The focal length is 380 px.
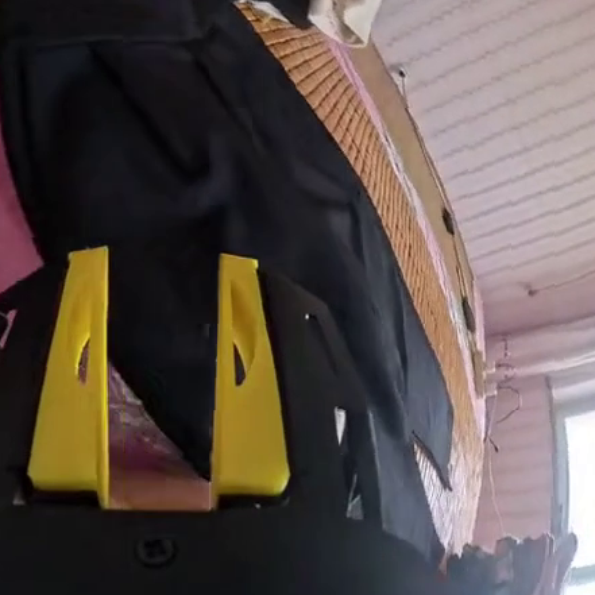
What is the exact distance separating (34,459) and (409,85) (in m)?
2.11

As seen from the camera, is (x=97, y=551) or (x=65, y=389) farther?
(x=65, y=389)

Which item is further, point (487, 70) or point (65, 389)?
point (487, 70)

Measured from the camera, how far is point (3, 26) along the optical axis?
126 mm

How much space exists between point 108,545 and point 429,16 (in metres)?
2.10

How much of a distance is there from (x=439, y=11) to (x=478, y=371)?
158.7cm

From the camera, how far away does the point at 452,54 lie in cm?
159.3

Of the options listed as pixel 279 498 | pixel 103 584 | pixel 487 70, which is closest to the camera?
pixel 103 584

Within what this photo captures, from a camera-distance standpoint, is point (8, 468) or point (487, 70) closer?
point (8, 468)

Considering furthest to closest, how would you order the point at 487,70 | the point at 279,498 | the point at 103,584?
1. the point at 487,70
2. the point at 279,498
3. the point at 103,584

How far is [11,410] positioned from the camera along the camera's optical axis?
59 mm

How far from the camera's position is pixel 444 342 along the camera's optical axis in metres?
1.04

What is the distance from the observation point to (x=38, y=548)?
0.131ft

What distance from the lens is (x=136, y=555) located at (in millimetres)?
45

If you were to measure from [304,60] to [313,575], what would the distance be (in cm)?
71.0

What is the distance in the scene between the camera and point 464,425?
3.842 ft

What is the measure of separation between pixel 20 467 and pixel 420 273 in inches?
37.10

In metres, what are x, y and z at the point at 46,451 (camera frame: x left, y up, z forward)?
(0.043, -0.030, 0.056)

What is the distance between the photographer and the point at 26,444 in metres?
0.06

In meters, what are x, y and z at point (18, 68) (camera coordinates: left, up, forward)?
(0.139, 0.121, 0.136)

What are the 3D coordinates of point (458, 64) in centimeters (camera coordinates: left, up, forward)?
(-86.6, 107.1, 161.6)

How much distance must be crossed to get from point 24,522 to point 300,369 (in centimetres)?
6.3

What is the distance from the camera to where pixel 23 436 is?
5.6cm
